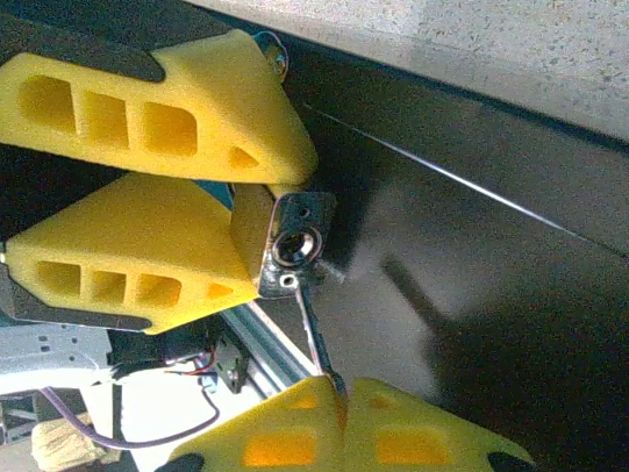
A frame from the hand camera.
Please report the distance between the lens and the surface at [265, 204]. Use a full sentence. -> In camera coordinates, the surface at [265, 204] has a depth of 10.4 centimetres.
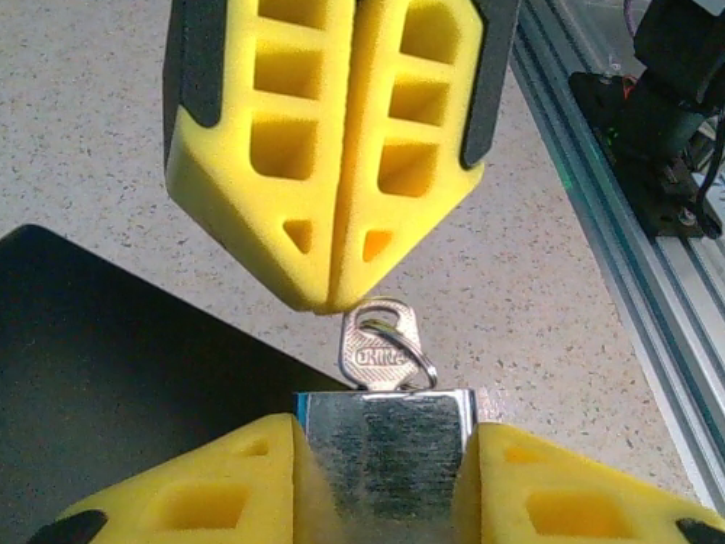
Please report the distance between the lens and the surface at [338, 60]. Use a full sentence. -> In camera coordinates, the surface at [338, 60] has a depth of 8.8 centimetres.
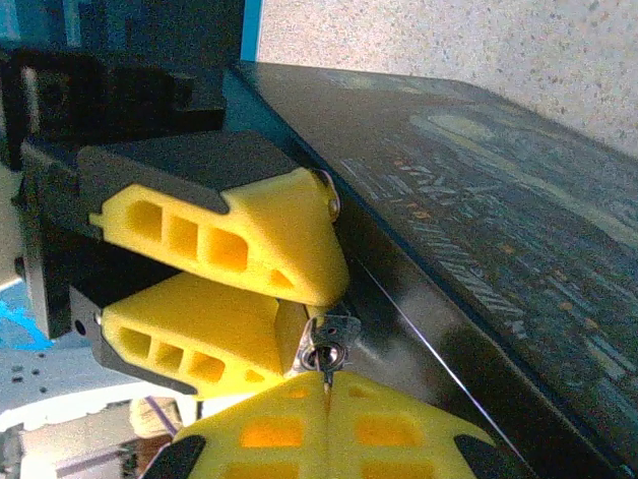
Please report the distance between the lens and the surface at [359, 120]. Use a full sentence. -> In camera coordinates, the surface at [359, 120] has a depth of 15.4 centimetres.
